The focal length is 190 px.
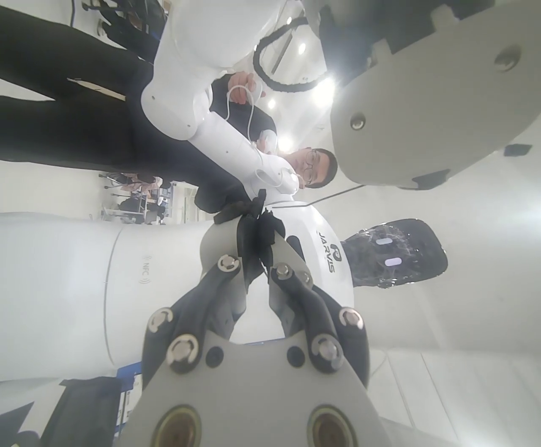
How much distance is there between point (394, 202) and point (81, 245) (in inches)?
184.86

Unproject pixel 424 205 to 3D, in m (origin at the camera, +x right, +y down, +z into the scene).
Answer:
(3.219, -0.314, 3.690)

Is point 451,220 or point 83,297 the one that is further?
point 451,220

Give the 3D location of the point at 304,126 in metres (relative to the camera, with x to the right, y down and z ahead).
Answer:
(1.123, -2.384, 4.722)

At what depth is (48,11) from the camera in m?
1.483

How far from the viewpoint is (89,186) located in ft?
9.420

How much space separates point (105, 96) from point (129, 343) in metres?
0.651

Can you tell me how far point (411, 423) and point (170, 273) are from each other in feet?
19.336

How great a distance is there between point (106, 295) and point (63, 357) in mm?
69

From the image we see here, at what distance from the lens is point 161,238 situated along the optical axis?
11.31 inches

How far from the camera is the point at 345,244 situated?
49.6cm

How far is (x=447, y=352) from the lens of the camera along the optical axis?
11.283ft

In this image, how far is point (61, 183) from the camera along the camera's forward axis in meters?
2.080

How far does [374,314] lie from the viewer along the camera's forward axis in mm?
4085

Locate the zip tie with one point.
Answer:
(334,195)

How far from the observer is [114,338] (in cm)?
22.6

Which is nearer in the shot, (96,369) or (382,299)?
(96,369)

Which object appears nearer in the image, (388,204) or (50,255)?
(50,255)
